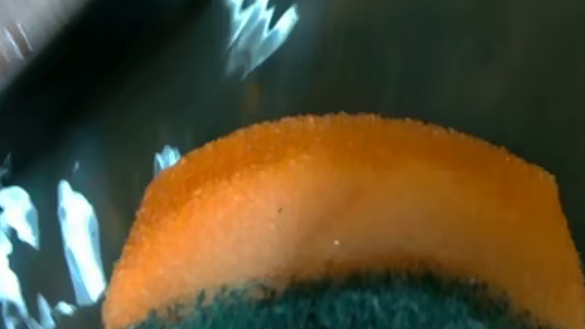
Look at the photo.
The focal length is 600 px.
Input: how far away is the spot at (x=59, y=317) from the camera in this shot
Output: 7.2 in
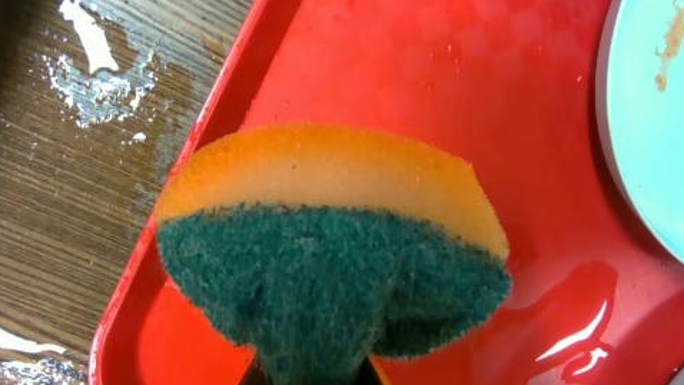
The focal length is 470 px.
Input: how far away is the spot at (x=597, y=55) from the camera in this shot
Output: 7.7 in
